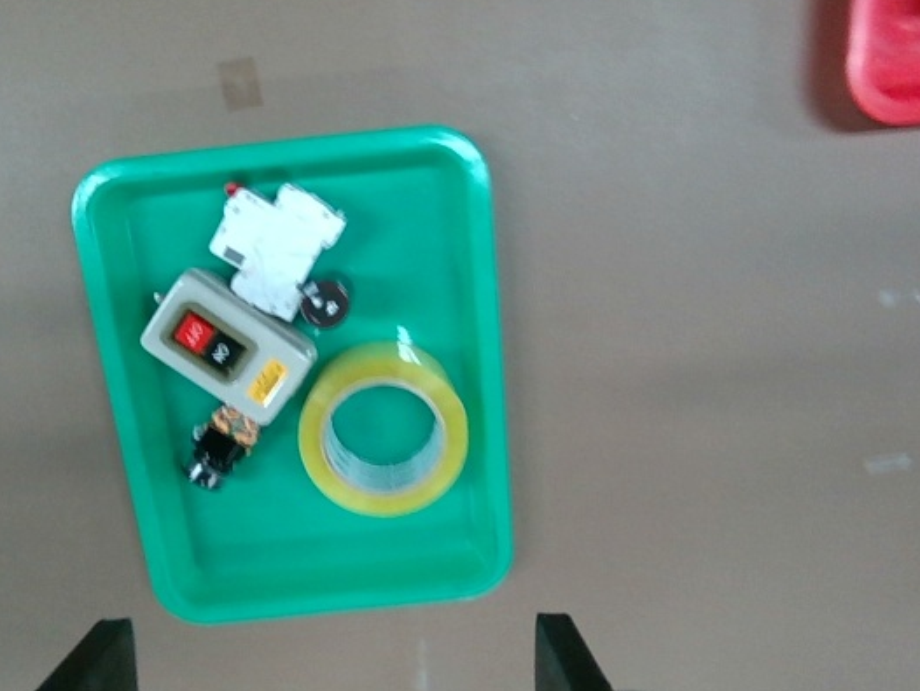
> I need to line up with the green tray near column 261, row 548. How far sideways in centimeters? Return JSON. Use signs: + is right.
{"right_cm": -8.2}
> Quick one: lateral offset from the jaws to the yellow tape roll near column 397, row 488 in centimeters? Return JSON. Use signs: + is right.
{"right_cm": 2.1}
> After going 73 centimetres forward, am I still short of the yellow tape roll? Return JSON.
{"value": false}
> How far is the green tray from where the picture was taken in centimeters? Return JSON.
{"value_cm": 51.8}
